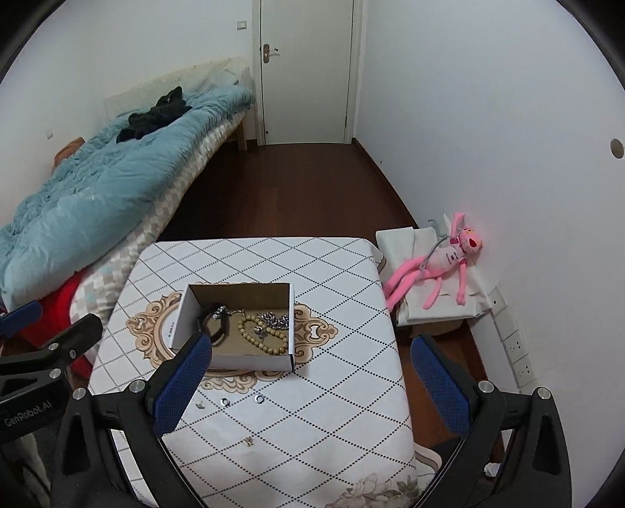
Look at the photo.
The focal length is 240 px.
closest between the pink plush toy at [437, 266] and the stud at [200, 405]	the stud
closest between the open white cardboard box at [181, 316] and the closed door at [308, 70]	the open white cardboard box
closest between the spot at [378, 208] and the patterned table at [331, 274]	the patterned table at [331, 274]
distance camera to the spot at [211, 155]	110cm
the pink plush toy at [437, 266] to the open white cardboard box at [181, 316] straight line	80cm
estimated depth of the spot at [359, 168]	184cm
